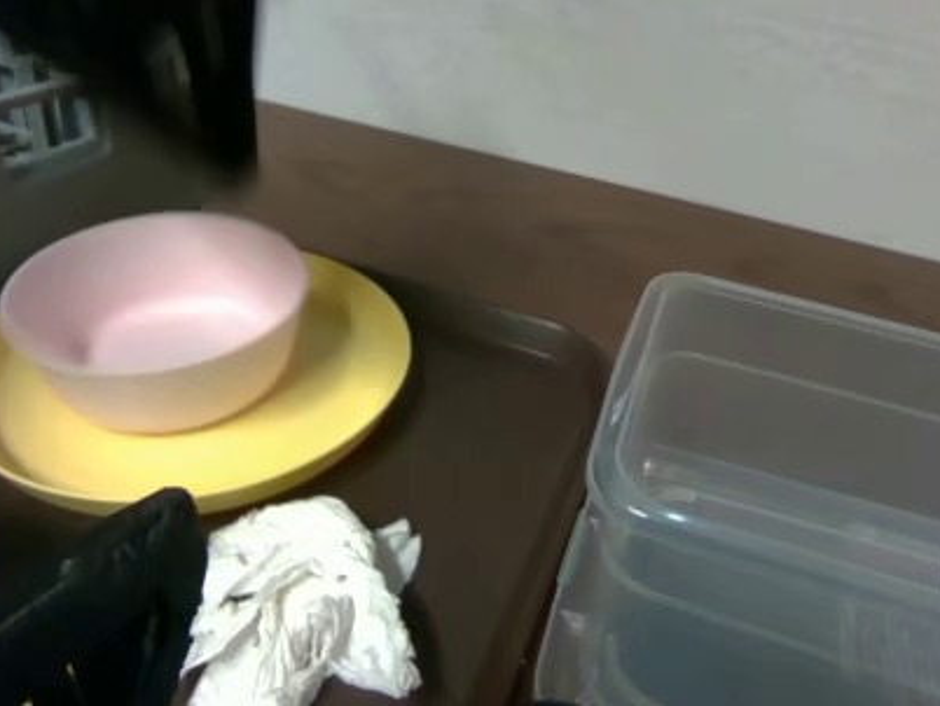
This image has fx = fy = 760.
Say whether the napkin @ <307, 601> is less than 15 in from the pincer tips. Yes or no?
yes
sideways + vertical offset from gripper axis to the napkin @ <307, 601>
3.2 in to the left, 4.5 in down
